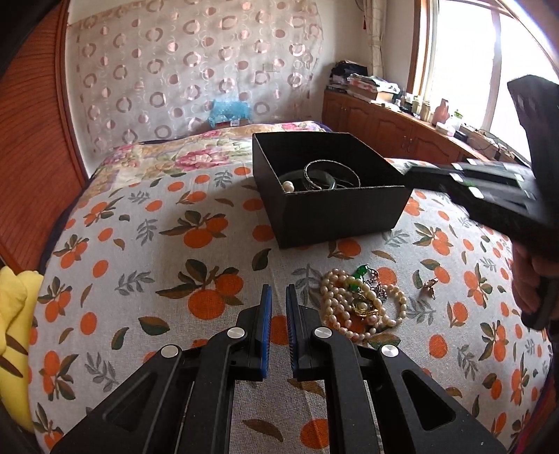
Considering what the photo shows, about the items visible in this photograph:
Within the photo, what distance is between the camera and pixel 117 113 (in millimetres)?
1250

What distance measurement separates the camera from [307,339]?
7.8 centimetres

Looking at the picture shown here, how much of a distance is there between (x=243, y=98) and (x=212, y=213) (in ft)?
6.425

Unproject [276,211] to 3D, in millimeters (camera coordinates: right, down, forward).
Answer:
(-2, -21, 172)

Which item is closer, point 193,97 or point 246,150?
point 246,150

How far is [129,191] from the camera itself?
0.236m

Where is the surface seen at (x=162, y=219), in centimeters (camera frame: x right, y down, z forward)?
(-12.1, -1.9, 20.0)

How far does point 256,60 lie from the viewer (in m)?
1.439

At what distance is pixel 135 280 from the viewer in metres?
0.147

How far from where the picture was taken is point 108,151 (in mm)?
1424

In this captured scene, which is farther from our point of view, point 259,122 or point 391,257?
point 259,122

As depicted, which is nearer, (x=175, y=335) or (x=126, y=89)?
(x=175, y=335)

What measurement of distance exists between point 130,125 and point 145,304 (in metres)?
2.053

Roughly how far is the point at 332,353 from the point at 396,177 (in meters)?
0.184

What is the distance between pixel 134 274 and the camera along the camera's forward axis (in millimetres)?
152

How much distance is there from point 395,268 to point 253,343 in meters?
0.150

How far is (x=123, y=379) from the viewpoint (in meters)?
0.091

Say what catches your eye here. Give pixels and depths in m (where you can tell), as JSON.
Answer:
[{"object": "black box", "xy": [335, 206], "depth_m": 0.158}, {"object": "small earring", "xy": [428, 285], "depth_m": 0.151}, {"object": "green stone", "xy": [355, 287], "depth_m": 0.147}, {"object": "yellow plush toy", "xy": [10, 314]}, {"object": "floral quilt", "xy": [181, 153], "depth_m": 0.993}, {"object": "cloth", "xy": [167, 251], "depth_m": 0.172}]
